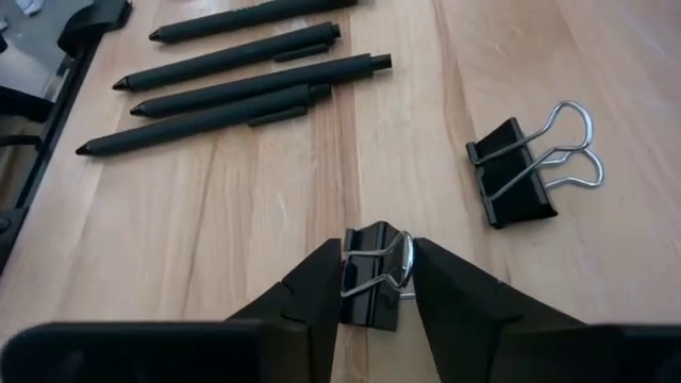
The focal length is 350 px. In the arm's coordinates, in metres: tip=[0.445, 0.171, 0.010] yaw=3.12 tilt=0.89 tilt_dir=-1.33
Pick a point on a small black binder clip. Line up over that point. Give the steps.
Small black binder clip: pixel (372, 286)
Where the gripper would land: (376, 251)
Gap right in the picture: about -0.002 m
Gap up in the picture: about -0.010 m
Picture right, in the arm's axes = (cos(yaw), sin(yaw)) = (cos(3.12), sin(3.12)) = (-1.000, 0.022)
Picture up, in the arm's axes = (-sin(yaw), cos(yaw)) = (-0.022, -1.000)
Move = gap right * picture right + gap up * picture up = -0.002 * (-1.000, 0.022) + (-0.010) * (-0.022, -1.000) = (0.002, 0.010) m
Target = tip + move = (0.445, 0.171) + (0.002, 0.010) = (0.447, 0.181) m
Distance to move = sqrt(0.002^2 + 0.010^2) = 0.010 m
Already lined up (within 0.02 m)? 0.010 < 0.02, so yes
